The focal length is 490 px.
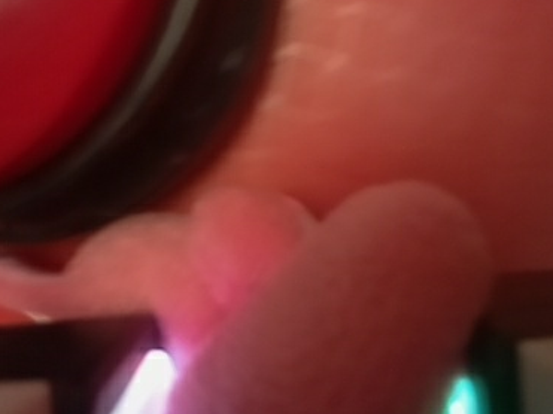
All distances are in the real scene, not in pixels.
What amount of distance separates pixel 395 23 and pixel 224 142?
34 mm

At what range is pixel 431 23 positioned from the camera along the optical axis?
77 millimetres

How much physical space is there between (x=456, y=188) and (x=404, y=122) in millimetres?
14

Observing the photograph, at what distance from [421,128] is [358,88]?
1.2 centimetres

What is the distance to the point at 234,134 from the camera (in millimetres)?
82

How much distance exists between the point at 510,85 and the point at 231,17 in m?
0.046

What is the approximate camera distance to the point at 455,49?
0.077 m

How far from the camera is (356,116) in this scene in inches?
3.15

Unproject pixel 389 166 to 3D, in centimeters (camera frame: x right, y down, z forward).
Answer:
(1.9, -0.7, 8.0)

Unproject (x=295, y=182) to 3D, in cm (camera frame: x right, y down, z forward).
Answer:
(0.3, -0.4, 8.2)

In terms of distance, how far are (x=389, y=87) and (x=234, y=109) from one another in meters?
0.026

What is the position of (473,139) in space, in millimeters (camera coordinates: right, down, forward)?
(32, -11, 79)

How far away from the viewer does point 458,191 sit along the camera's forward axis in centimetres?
8.0

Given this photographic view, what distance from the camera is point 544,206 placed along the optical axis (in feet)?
0.259

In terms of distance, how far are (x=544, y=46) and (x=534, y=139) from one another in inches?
0.59

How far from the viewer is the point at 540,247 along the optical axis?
0.080 meters

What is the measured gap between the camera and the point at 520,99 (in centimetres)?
7.8

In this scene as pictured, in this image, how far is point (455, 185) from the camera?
0.261 ft
